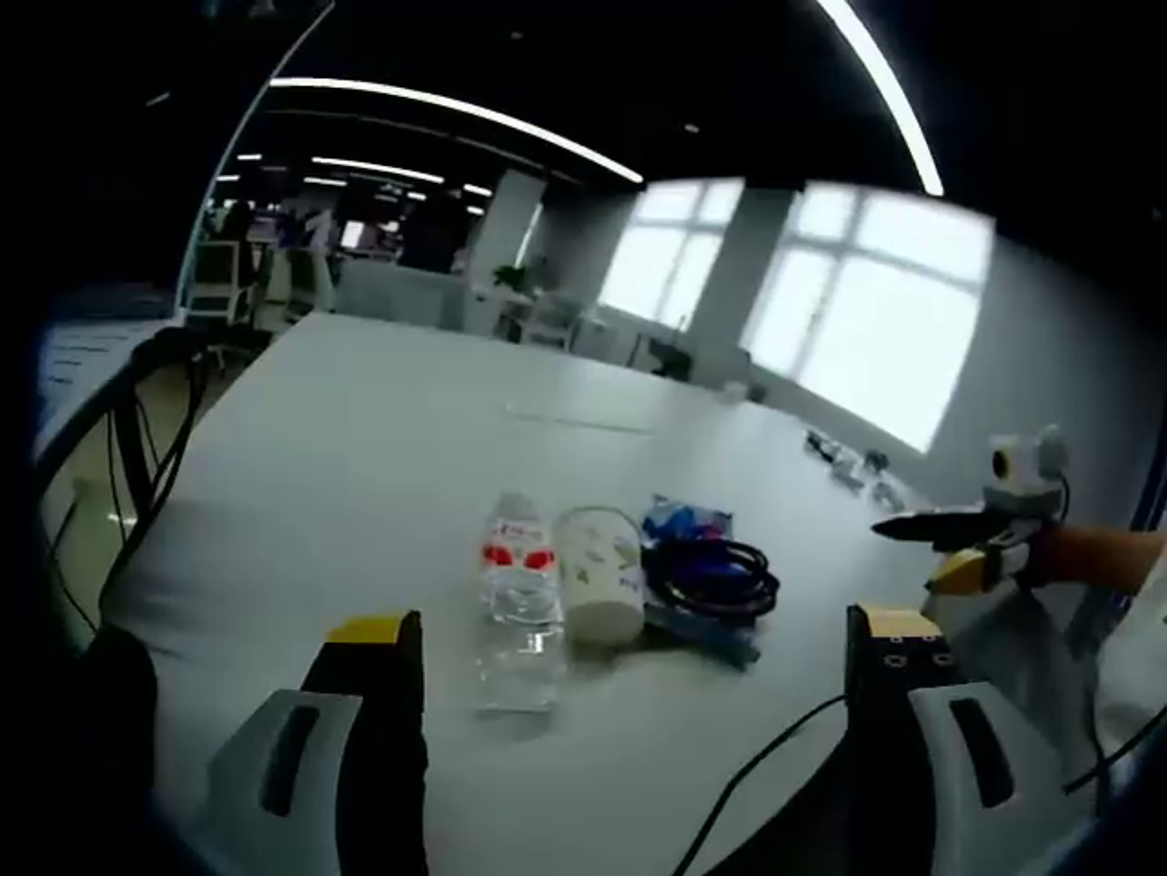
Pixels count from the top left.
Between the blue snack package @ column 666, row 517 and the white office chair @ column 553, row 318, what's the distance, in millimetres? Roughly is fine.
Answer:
Roughly 3165 mm in a straight line.
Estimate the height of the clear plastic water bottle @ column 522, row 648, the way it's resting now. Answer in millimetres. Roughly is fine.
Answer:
It's 55 mm tall.
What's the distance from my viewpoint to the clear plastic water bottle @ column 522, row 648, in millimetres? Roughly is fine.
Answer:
Roughly 172 mm from the viewpoint.
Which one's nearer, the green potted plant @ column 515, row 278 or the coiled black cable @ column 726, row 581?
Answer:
The coiled black cable sits closer.
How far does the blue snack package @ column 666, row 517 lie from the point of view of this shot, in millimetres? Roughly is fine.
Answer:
Around 378 mm.
